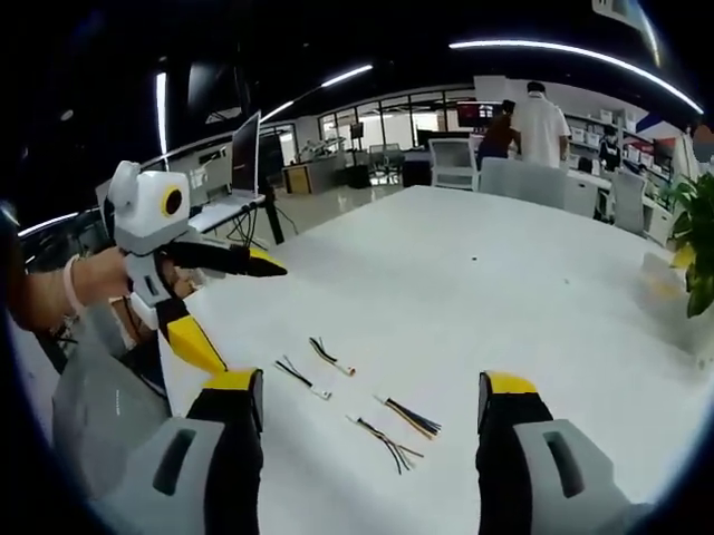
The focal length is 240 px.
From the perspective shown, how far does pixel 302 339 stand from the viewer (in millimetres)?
331

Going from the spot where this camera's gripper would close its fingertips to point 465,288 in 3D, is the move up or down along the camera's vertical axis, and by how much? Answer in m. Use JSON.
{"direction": "up", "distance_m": 0.026}

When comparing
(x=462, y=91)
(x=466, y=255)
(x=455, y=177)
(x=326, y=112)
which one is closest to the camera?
(x=466, y=255)

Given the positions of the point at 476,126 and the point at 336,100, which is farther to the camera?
the point at 336,100

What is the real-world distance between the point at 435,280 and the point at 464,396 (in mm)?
233

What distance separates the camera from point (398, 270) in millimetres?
458

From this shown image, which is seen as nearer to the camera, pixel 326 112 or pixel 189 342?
pixel 189 342

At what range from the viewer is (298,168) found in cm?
469.8

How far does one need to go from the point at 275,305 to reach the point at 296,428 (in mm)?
247

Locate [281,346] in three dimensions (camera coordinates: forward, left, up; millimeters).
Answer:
(321, 122, -111)

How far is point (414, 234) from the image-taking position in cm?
59.9

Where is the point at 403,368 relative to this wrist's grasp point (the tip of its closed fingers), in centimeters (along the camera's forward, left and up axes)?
(13.9, -3.7, -6.3)

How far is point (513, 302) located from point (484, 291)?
56 mm

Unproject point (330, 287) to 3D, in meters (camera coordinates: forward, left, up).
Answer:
(0.442, 0.063, -0.030)

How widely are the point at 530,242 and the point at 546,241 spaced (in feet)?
0.19

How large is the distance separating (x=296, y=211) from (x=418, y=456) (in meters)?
4.11

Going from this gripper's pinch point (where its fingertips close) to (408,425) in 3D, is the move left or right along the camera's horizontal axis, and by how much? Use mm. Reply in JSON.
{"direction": "right", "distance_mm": 35}

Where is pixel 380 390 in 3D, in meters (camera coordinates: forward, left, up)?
(0.244, -0.019, -0.137)

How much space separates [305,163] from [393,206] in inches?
180.12

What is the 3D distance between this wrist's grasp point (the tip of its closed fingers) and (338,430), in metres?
0.14

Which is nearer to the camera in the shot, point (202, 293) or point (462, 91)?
point (202, 293)

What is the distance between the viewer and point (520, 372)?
221 mm

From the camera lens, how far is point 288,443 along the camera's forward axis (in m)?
0.19

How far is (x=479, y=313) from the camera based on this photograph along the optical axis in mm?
323

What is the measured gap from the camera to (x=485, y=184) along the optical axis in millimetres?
1215

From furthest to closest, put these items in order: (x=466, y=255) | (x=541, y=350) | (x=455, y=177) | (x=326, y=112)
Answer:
(x=326, y=112), (x=455, y=177), (x=466, y=255), (x=541, y=350)

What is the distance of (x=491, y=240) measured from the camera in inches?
20.49
